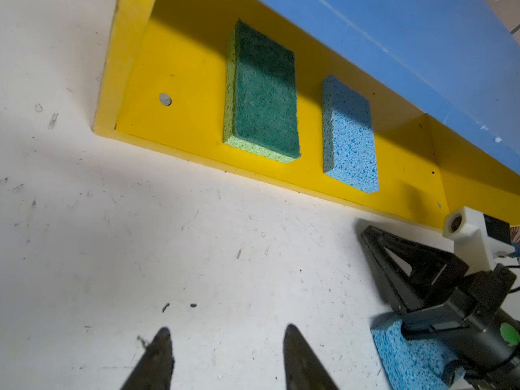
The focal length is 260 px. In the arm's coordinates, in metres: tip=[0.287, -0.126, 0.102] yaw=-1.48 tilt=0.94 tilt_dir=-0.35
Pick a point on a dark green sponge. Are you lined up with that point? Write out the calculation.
Dark green sponge: pixel (262, 92)
Where the gripper would land if lowered vertically: (149, 318)
Error right in the picture ≈ 0.074 m
Error up in the picture ≈ 0.170 m
Picture right, in the arm's axes = (cos(yaw), sin(yaw)) = (cos(-1.48), sin(-1.48)) = (0.091, -0.996)
Picture up, in the arm's axes = (-sin(yaw), cos(yaw)) = (0.996, 0.091)
Move = error right * picture right + error up * picture up = 0.074 * (0.091, -0.996) + 0.170 * (0.996, 0.091) = (0.176, -0.058) m
Target = tip + move = (0.287, -0.126) + (0.176, -0.058) = (0.463, -0.184) m
Distance to move = sqrt(0.176^2 + (-0.058)^2) = 0.185 m
Lined up (within 0.02 m)? 0.185 >= 0.02, so no
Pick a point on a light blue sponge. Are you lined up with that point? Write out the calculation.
Light blue sponge: pixel (348, 136)
Where the gripper would land if lowered vertically: (149, 318)
Error right in the picture ≈ 0.199 m
Error up in the picture ≈ 0.166 m
Picture right, in the arm's axes = (cos(yaw), sin(yaw)) = (cos(-1.48), sin(-1.48)) = (0.091, -0.996)
Picture up, in the arm's axes = (-sin(yaw), cos(yaw)) = (0.996, 0.091)
Move = error right * picture right + error up * picture up = 0.199 * (0.091, -0.996) + 0.166 * (0.996, 0.091) = (0.183, -0.183) m
Target = tip + move = (0.287, -0.126) + (0.183, -0.183) = (0.470, -0.309) m
Distance to move = sqrt(0.183^2 + (-0.183)^2) = 0.259 m
Lined up (within 0.02 m)? 0.259 >= 0.02, so no
